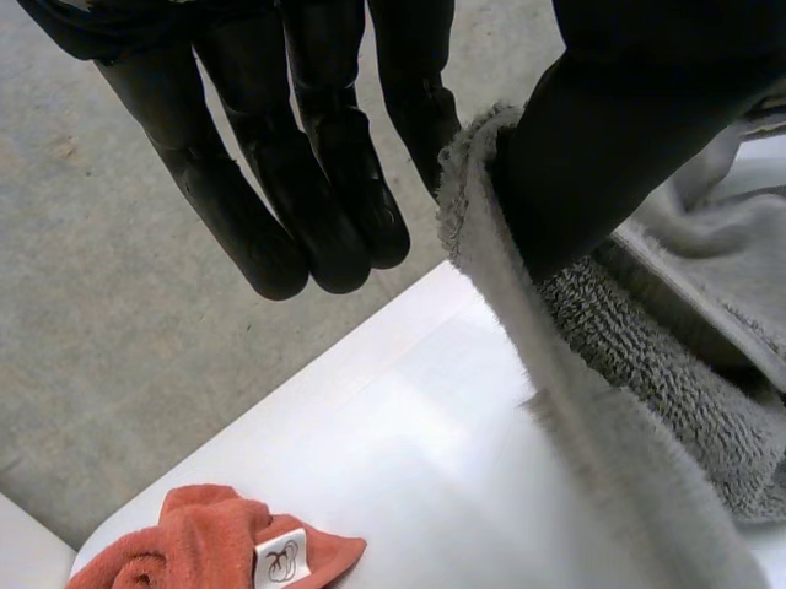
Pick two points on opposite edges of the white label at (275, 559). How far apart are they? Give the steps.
Real span ≈ 3.3 cm
Edge pixels: (257, 562), (305, 556)
Apparent span = √((305 − 257)² + (562 − 556)²) = 48 px
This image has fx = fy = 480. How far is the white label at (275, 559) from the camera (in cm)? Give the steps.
Depth = focal length × real span ÷ apparent span = 480 × 3.3 ÷ 48 = 33.0 cm
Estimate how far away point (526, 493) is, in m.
0.335
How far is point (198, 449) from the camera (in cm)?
68.3
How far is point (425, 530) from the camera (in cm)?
35.3
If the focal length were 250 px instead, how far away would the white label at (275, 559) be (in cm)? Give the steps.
Depth = focal length × real span ÷ apparent span = 250 × 3.3 ÷ 48 = 17.2 cm
